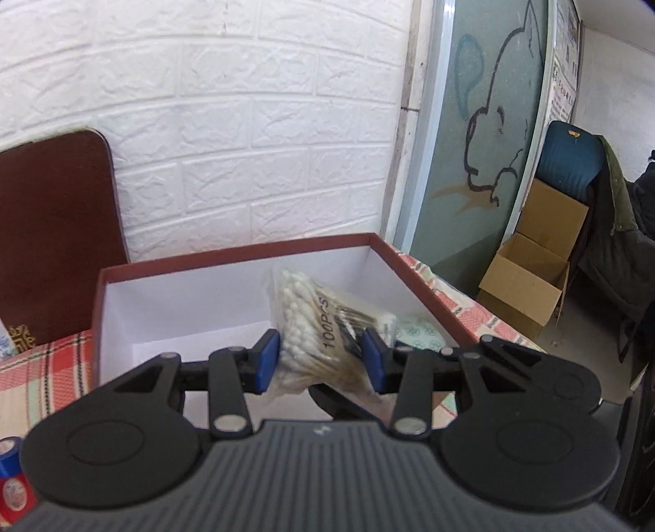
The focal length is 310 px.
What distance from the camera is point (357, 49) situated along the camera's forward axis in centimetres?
39.3

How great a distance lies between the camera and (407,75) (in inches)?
18.56

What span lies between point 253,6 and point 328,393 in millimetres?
413

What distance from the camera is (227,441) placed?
0.05m

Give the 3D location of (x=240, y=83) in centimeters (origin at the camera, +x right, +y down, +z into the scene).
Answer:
(-9.8, -22.6, 32.4)

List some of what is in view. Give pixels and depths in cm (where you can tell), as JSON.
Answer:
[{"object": "open box", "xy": [98, 295], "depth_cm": 20.1}, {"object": "checked cloth", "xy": [41, 368]}]

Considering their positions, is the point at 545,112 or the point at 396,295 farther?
the point at 545,112

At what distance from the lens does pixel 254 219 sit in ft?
1.44

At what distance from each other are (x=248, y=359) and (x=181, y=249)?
12.91 inches

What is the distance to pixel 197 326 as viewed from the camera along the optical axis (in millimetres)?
308

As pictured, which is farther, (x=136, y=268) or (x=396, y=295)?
(x=396, y=295)

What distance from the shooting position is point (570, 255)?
1.09m

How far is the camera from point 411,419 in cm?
6.1

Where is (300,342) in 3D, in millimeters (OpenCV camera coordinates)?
(-8, 36, 139)

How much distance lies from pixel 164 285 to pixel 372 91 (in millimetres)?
438

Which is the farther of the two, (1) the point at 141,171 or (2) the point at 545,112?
(2) the point at 545,112

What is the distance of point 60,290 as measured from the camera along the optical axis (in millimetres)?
265

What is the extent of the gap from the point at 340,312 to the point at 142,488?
0.418ft
